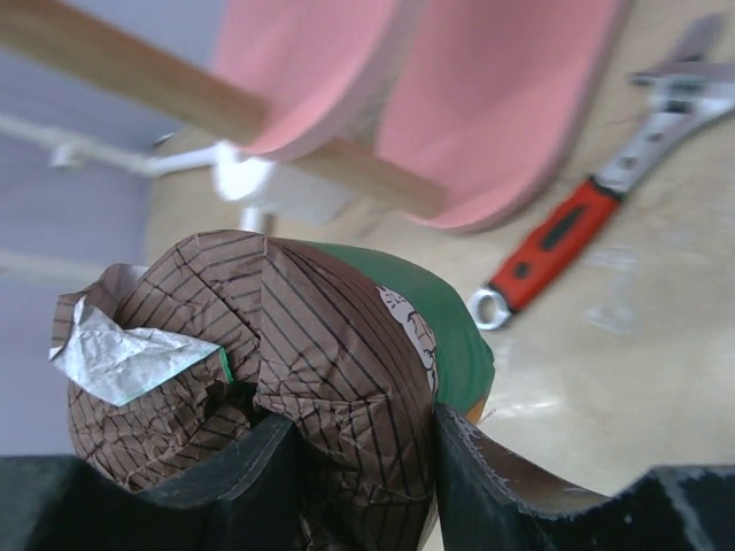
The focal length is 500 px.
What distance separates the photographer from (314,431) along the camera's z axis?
11.7cm

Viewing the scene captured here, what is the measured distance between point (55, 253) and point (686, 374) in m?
0.870

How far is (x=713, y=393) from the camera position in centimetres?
27.2

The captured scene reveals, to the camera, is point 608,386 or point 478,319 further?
point 478,319

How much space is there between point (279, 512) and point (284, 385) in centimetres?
3.7

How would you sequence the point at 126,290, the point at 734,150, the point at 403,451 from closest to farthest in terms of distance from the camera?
the point at 403,451, the point at 126,290, the point at 734,150

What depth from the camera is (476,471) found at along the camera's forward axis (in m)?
0.083

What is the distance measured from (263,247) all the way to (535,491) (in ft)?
0.279

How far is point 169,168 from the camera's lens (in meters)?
0.828

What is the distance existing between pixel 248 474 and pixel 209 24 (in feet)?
2.367

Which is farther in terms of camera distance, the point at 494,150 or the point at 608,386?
the point at 494,150

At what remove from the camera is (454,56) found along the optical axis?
41.1 centimetres

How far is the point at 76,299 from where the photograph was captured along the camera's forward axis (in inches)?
5.46

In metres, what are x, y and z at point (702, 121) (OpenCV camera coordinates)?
(0.199, -0.092, 0.291)

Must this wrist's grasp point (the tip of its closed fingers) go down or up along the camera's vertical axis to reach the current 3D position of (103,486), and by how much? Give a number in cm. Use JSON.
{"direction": "up", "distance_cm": 2.2}

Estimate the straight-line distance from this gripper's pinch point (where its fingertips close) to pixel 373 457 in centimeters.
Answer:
3.2

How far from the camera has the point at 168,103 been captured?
24.9cm

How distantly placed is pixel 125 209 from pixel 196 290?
2.882 ft

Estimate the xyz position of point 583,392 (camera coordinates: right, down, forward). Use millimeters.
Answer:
(142, 76, 322)

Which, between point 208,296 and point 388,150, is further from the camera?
point 388,150

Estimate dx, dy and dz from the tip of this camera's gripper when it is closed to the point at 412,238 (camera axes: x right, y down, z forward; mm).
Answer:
(41, -71, 303)

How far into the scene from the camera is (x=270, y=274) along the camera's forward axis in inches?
4.87

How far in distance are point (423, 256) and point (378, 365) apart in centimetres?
32.4

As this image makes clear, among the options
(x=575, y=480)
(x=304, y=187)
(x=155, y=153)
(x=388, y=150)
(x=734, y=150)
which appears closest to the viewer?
(x=734, y=150)

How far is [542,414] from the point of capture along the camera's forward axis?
1.108 ft

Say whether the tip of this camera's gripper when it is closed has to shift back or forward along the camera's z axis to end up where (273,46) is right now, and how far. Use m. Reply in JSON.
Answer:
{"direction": "forward", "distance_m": 0.142}

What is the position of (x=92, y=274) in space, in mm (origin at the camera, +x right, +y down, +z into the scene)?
(-260, 0, 472)
